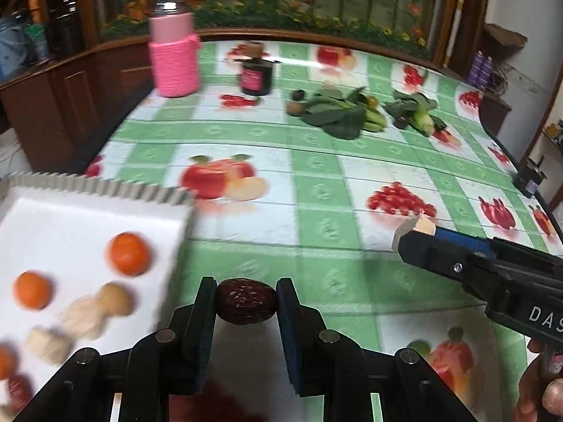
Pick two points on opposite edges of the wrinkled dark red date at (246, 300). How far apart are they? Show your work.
Real size ≈ 2.1 cm
Edges: (246, 278), (246, 325)
Size in the image = 325 - 278 = 47 px
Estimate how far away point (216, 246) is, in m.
0.219
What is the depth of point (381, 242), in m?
0.224
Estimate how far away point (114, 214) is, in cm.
22.2
